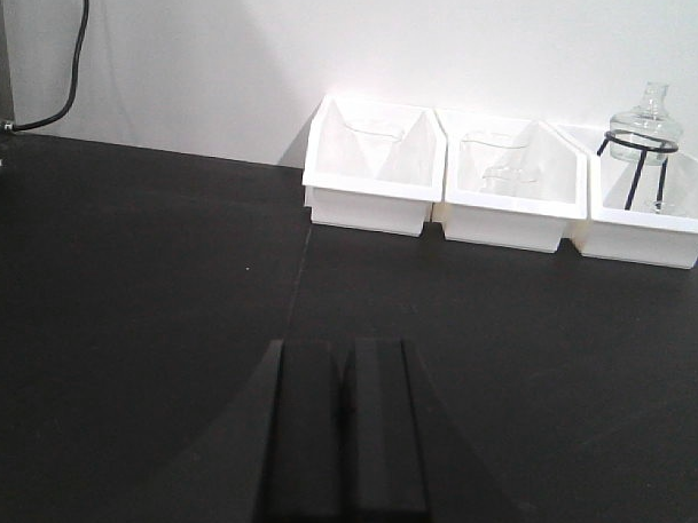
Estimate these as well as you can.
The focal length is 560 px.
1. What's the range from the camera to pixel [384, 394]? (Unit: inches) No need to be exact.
The depth is 4 in.
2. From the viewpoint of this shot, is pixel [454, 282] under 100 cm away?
Yes.
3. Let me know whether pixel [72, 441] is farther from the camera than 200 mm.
Yes.
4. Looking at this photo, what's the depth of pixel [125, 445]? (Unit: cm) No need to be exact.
Pixel [125, 445] sits about 32 cm away.
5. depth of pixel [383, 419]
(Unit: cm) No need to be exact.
Around 9 cm.
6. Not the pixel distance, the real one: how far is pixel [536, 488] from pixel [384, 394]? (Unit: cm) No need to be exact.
It's about 28 cm.
